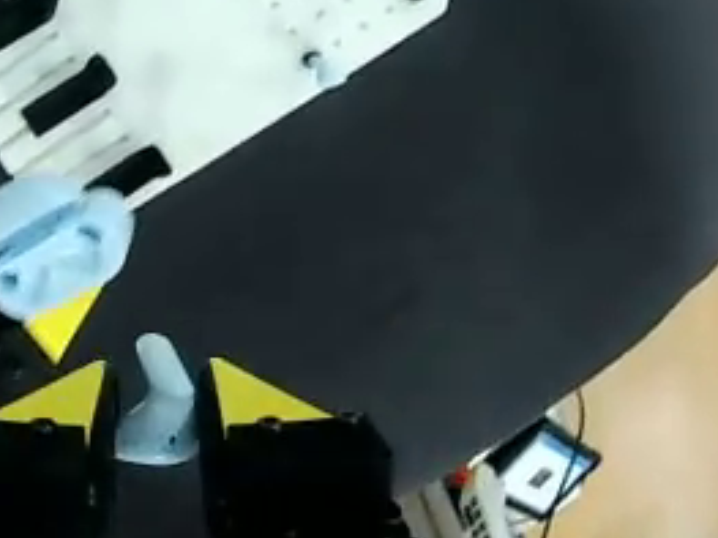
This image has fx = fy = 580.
Looking at the surface at 544,105 and the surface at 12,53, the one further back is the surface at 544,105.
Comparing how far the surface at 156,484 and the surface at 83,443 are from the camera, the farther is the surface at 156,484.
From the viewpoint of this photo, the surface at 653,31 is 15.1 inches away.
Relative to the camera, the surface at 473,479 sits at a depth of 24.5 inches.
From the lens, the surface at 402,318 is about 16.1 inches away.
